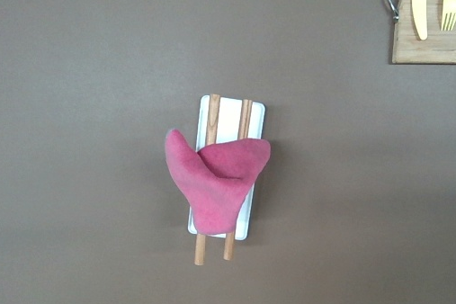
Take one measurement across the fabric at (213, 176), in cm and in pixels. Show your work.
True size ≈ 12.6 cm
Edges: (207, 234), (218, 144)
Size in pixels = sqrt((218 - 207)^2 + (234 - 144)^2) = 91 px
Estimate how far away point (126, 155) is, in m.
0.596
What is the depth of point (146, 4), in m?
0.542
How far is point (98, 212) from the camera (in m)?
0.619
